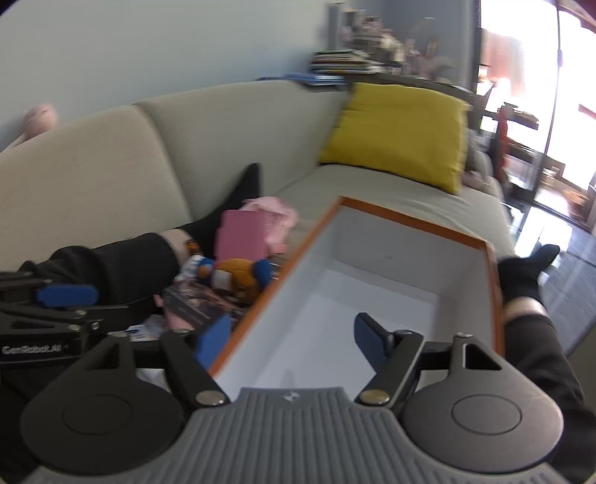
What's the z-distance of pixel (174, 351) from the camera in centimeters?
7.6
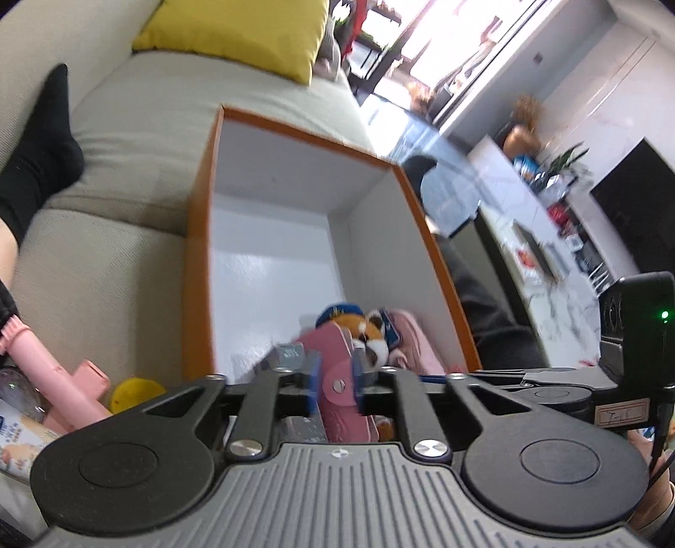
What's the z-distance of pixel (326, 214) from the camera in centimeters?
37.0
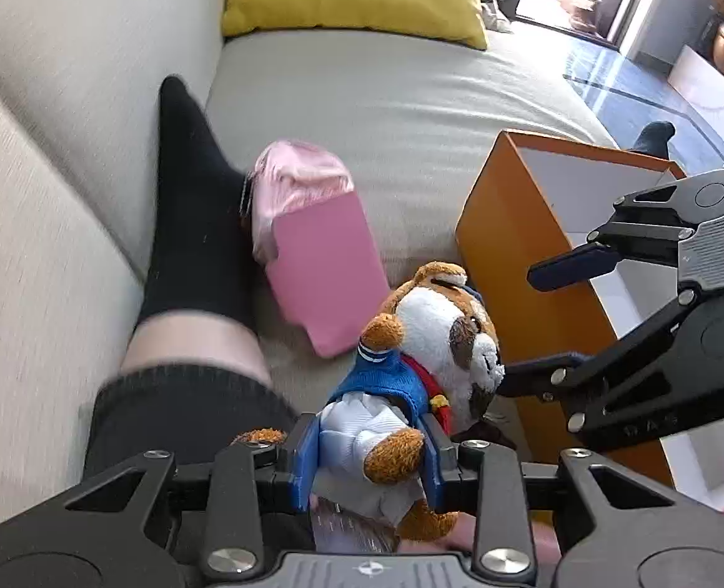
What's the z-distance of pixel (418, 24) from the camera in centimeters?
61.3
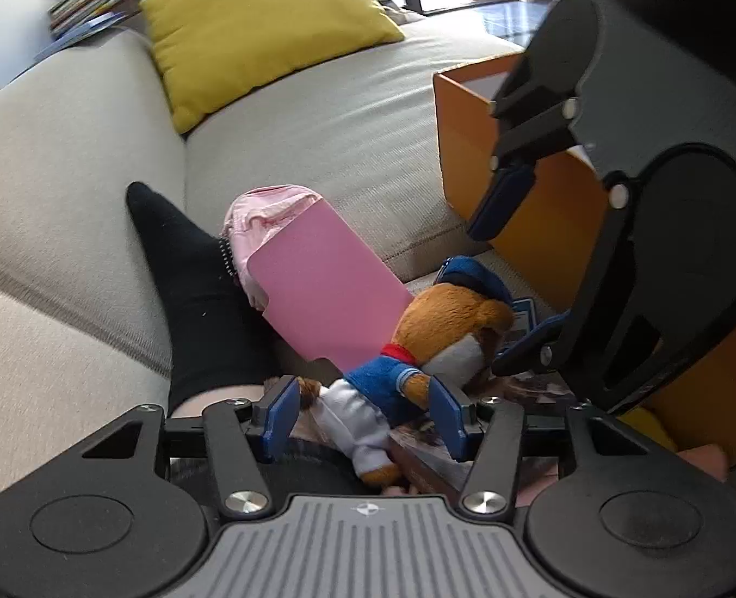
What's the z-distance of pixel (337, 33) from the camera in centimeters?
57.0
